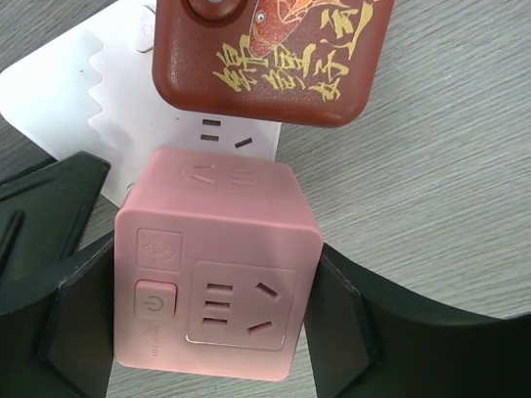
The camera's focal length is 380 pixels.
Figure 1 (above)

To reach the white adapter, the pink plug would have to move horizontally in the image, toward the left.
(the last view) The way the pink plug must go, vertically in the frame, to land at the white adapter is up.
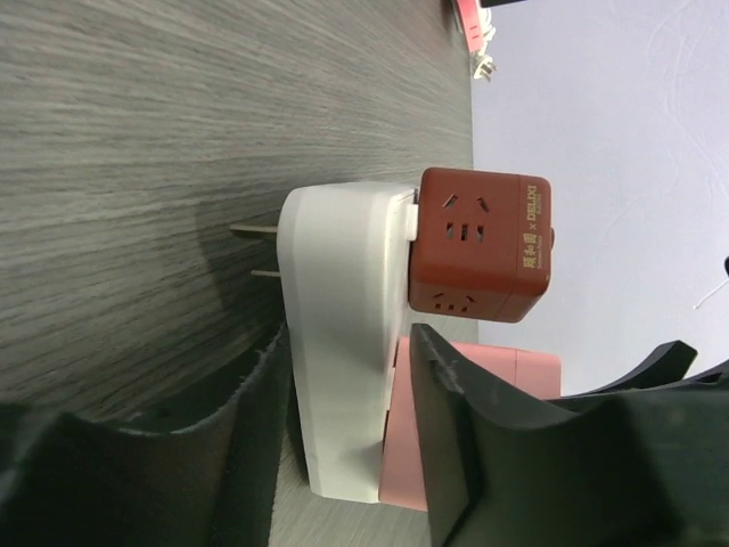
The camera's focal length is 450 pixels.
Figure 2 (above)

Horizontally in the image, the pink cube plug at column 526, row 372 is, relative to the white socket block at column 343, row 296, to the right.
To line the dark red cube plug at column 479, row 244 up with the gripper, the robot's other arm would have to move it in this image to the left.
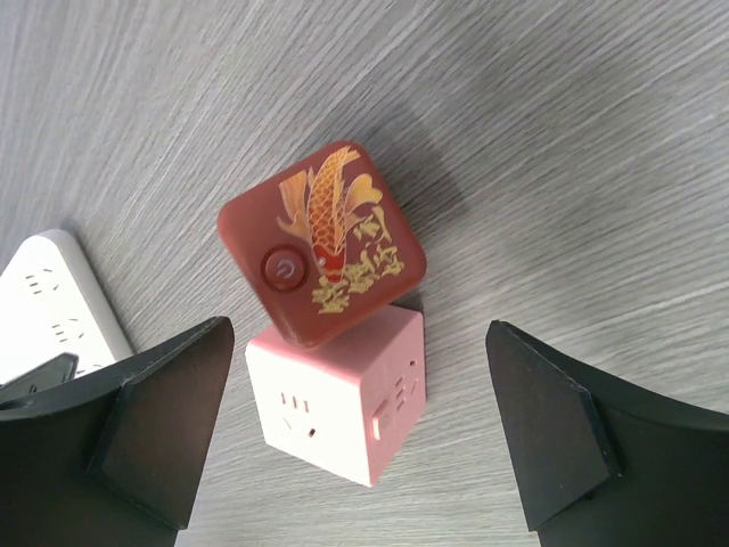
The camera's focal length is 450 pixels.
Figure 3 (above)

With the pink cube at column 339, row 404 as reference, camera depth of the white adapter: farther.
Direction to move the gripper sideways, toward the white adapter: left.
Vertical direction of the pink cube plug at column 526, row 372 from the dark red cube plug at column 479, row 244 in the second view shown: down
